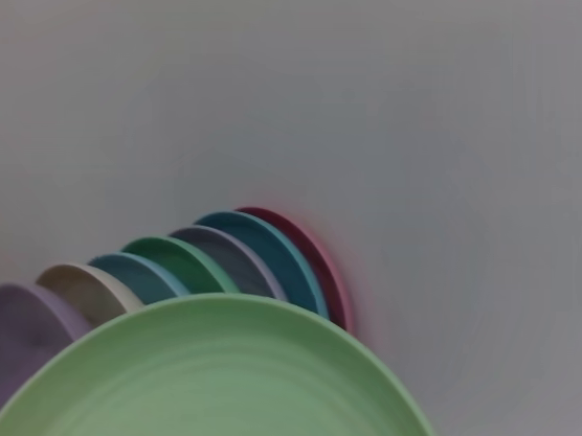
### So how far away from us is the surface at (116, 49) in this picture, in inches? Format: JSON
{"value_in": 24.1}

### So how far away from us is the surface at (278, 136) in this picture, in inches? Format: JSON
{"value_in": 20.3}

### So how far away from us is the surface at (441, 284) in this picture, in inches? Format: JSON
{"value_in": 18.0}

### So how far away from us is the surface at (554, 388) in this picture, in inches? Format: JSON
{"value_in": 16.5}

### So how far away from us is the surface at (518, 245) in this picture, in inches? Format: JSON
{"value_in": 16.2}

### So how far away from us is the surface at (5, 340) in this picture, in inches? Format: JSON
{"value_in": 18.3}

